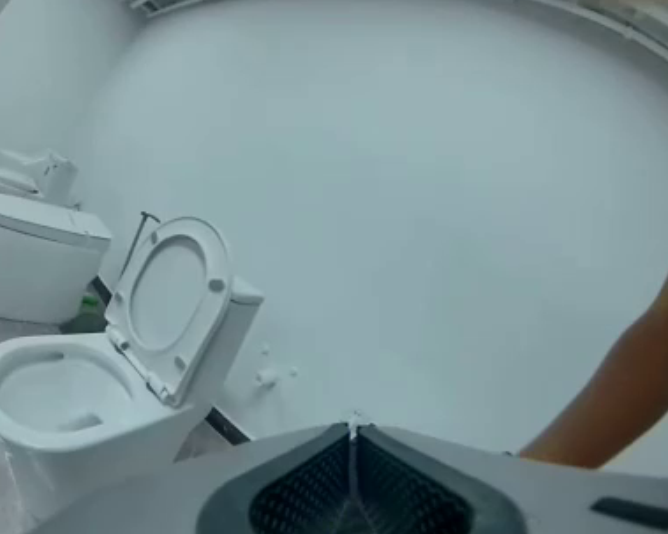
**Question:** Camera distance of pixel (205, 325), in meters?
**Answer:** 0.565

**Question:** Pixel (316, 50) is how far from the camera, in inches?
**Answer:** 48.8

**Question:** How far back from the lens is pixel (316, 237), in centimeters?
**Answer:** 102.3

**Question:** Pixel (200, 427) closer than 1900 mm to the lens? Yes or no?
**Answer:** Yes.

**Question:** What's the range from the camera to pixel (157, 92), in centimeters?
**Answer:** 172.1

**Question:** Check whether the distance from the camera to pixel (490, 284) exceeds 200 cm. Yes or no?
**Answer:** No.

